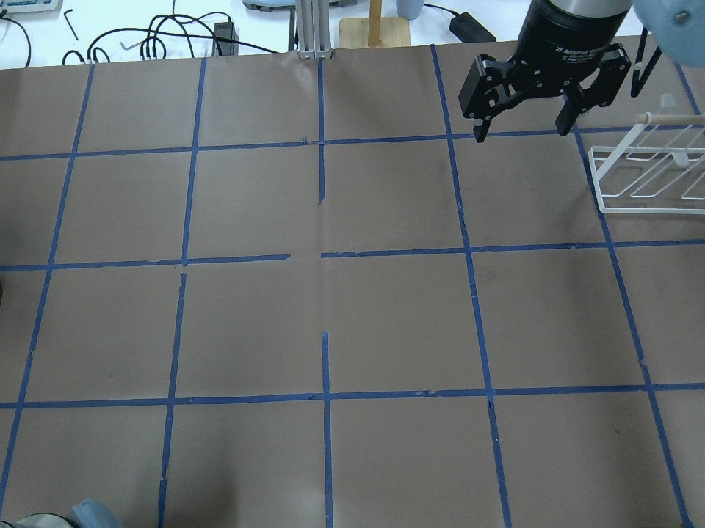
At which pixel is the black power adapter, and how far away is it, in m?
(464, 26), 1.162 m
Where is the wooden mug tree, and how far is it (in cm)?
(374, 30), 114.4 cm
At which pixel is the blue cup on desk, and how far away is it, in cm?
(408, 9), 117.9 cm
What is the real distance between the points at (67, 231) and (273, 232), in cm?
38.1
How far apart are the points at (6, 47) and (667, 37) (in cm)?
141.4
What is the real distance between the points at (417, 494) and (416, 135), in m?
0.627
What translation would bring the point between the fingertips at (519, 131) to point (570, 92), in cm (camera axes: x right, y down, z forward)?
1.9, -1.9, -7.6
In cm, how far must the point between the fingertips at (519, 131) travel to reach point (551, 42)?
15.2
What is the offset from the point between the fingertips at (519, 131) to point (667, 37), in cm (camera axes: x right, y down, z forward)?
-3.8, 2.4, -29.3
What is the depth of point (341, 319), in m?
0.835
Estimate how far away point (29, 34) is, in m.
1.277
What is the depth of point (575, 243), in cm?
86.7
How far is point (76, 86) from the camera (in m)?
1.080
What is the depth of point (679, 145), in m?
0.926
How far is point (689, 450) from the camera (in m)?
0.728
